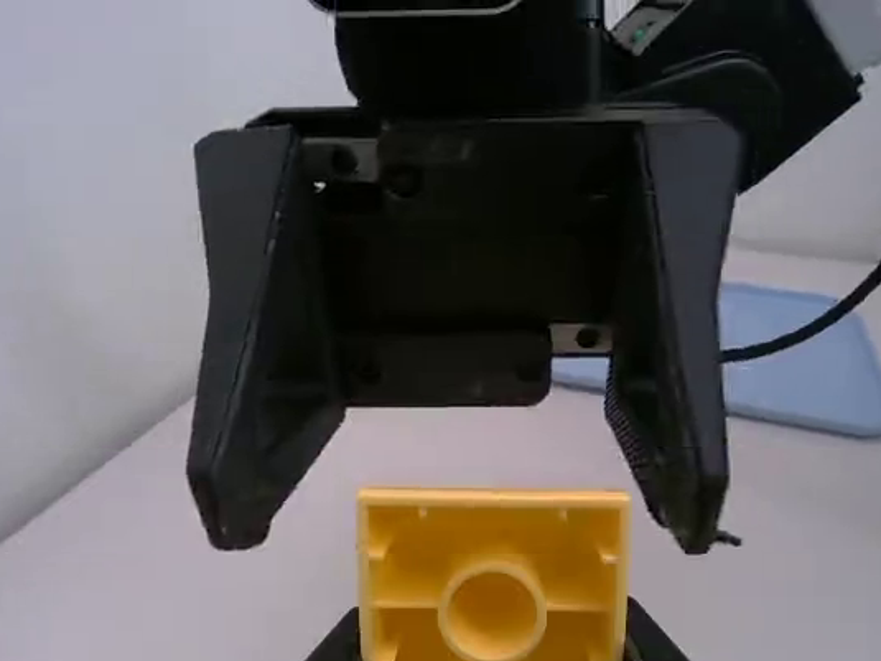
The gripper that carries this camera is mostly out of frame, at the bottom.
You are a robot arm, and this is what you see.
Is the block at pixel <494, 635> at a distance of less than 31 millimetres from the tips of the gripper fingers? yep
